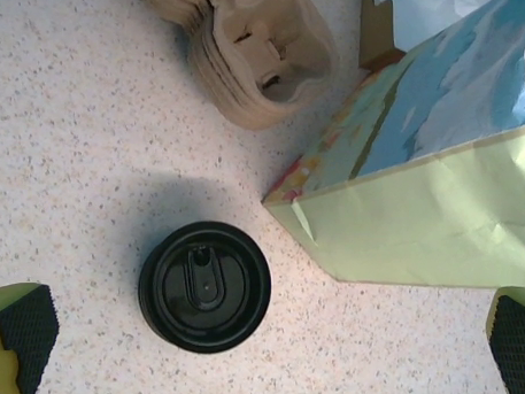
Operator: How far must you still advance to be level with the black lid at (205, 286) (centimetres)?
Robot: Something like 17.6 centimetres.
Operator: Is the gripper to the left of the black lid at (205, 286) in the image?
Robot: No.
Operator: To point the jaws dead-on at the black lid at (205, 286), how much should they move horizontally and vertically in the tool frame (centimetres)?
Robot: Move 4.6 centimetres left and 17.0 centimetres down.
